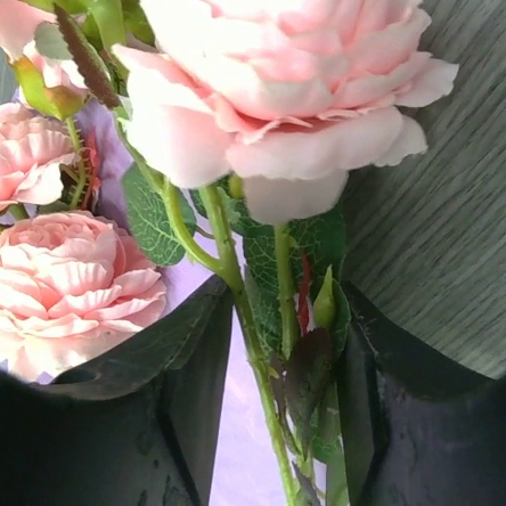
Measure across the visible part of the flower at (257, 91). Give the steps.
Actual size: about 6.4 cm
Edges: (129, 91), (449, 91)
Apparent size = 449 - 129 = 320 px
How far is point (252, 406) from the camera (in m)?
0.20
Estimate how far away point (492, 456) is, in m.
0.04
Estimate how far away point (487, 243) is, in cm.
12.6
